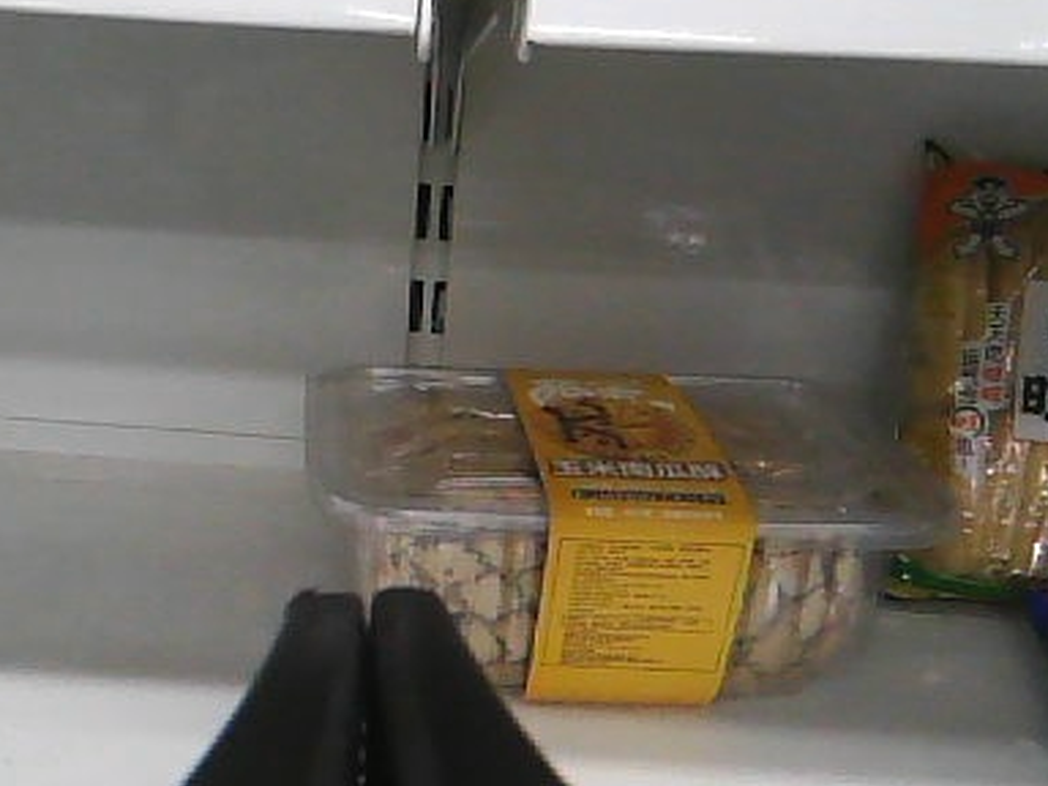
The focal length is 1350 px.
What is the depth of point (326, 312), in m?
0.679
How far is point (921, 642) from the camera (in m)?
0.572
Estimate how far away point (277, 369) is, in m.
0.691
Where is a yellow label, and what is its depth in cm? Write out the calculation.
Position in the image: (648, 503)
Edges: (550, 541), (754, 527)
Size in the image = sqrt((754 - 550)^2 + (541 - 527)^2) = 204 px
True size ≈ 7.1 cm
Distance = focal length * true size / size in the image = 1350 * 7.1 / 204 = 47.0 cm
